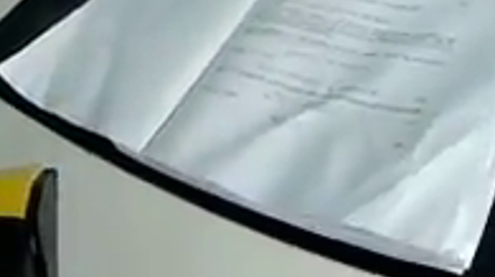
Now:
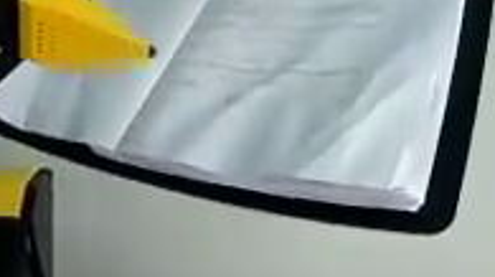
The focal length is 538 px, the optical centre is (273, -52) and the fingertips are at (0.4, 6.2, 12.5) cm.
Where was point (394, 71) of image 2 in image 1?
[456, 119]
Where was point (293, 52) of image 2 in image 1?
[347, 76]
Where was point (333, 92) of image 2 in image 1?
[390, 132]
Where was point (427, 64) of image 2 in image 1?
[491, 116]
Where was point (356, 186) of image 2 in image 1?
[406, 242]
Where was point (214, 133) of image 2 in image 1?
[254, 154]
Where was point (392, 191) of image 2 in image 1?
[442, 253]
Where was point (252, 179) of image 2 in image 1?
[292, 213]
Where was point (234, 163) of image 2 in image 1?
[274, 193]
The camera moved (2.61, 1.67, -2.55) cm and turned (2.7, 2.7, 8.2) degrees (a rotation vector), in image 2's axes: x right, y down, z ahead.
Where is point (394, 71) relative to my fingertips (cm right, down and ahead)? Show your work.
Same point in image 1: (456, 119)
Lens distortion: too large to triangulate
Estimated depth ≈ 25.6 cm
Right of the camera ≈ 6.0 cm
Down from the camera ≈ 6.1 cm
From the fingertips = (right, down, depth) - fingertips = (6.0, 6.1, 25.6) - (0.4, 6.2, 12.5) = (5.6, -0.1, 13.1) cm
Between the fingers? no
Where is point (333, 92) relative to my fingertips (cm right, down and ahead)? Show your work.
Same point in image 1: (390, 132)
Lens distortion: too large to triangulate
Estimated depth ≈ 26.3 cm
Right of the camera ≈ 3.0 cm
Down from the camera ≈ 7.3 cm
From the fingertips = (right, down, depth) - fingertips = (3.0, 7.3, 26.3) - (0.4, 6.2, 12.5) = (2.6, 1.1, 13.8) cm
Between the fingers? no
